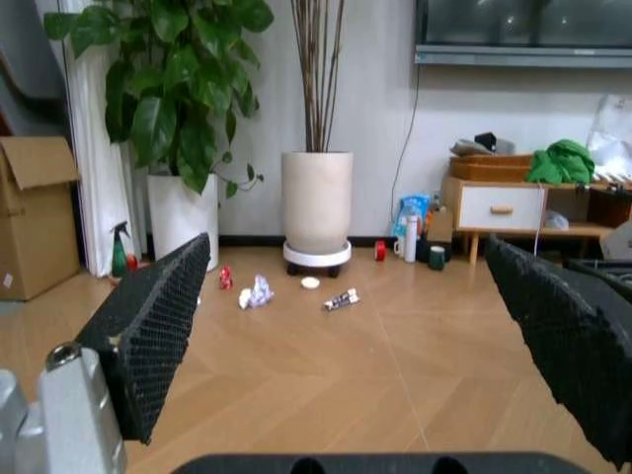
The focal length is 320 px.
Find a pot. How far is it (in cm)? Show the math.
Location: (317, 180)
Opposite edges: (283, 202), (351, 204)
Span in the image = sqrt((351 - 283)^2 + (204 - 202)^2) = 68 px
True span ≈ 36.6 cm
Distance = focal length * true span / span in the image = 320 * 36.6 / 68 = 172.2 cm
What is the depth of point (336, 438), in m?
0.810
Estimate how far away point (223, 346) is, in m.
1.162
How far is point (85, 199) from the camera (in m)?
1.628
